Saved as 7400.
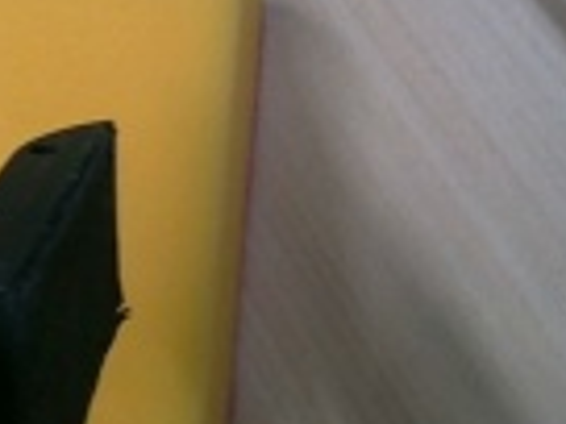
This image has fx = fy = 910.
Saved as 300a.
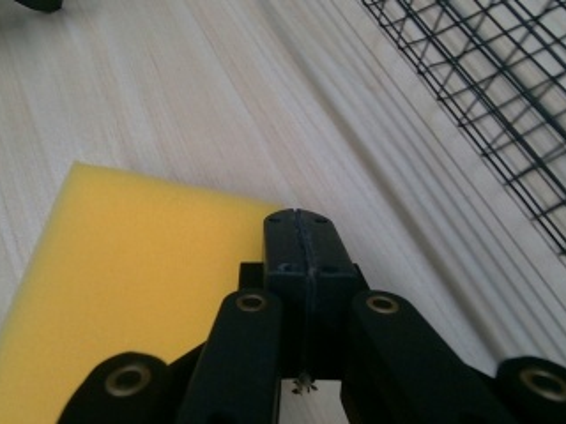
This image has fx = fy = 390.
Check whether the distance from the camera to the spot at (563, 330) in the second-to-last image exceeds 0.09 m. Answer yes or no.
yes
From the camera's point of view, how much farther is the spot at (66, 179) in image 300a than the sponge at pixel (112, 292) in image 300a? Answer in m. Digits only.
0.023
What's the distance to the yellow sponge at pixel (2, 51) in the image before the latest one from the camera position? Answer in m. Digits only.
0.134
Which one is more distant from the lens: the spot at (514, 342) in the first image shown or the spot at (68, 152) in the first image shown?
spot at (514, 342) in the first image shown
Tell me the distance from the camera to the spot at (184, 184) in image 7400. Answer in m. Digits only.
0.127
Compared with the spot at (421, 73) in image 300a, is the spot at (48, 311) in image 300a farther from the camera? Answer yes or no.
no
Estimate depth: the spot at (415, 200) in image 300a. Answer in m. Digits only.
0.138
